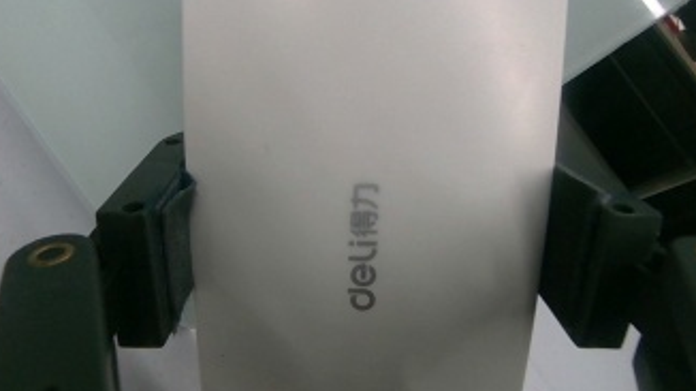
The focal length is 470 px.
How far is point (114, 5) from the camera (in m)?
0.135
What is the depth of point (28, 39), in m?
0.147
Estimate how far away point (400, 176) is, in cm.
7.9
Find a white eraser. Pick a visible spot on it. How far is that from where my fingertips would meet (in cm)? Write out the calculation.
Where the fingertips would meet: pixel (354, 174), depth ≈ 11.2 cm
White eraser: pixel (374, 105), depth ≈ 7.8 cm
Forward = object depth - fingertip depth = 7.8 - 11.2 = -3.4 cm
Right of the fingertips ≈ 0.1 cm
Down from the fingertips ≈ -1.3 cm
Distance = √(forward² + right² + down²) = √((-3.4)² + 0.1² + (-1.3)²) = 3.6 cm
